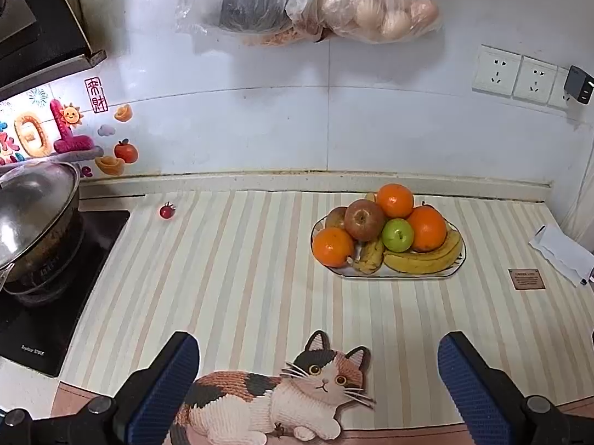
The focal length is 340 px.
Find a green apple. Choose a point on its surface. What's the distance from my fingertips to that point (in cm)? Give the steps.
Where the fingertips would meet: pixel (315, 328), depth: about 13.1 cm
Green apple: pixel (397, 236), depth: about 50.5 cm
Ahead = object depth - fingertip depth = 50.5 - 13.1 = 37.4 cm
Right of the fingertips: about 12.5 cm
Down from the fingertips: about -4.2 cm
Straight-line distance = sqrt(ahead^2 + right^2 + down^2) = sqrt(37.4^2 + 12.5^2 + (-4.2)^2) = 39.7 cm
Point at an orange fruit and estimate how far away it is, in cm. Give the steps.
Location: (395, 199)
Opposite edges: (375, 201), (413, 201)
Size in pixels = 413 - 375 = 38 px
Physical size: about 6.3 cm
Depth = focal length * physical size / size in pixels = 340 * 6.3 / 38 = 56.4 cm
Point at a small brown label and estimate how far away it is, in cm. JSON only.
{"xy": [522, 278], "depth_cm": 54.0}
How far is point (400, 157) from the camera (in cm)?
65.0
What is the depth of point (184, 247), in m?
0.60
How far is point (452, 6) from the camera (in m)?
0.41
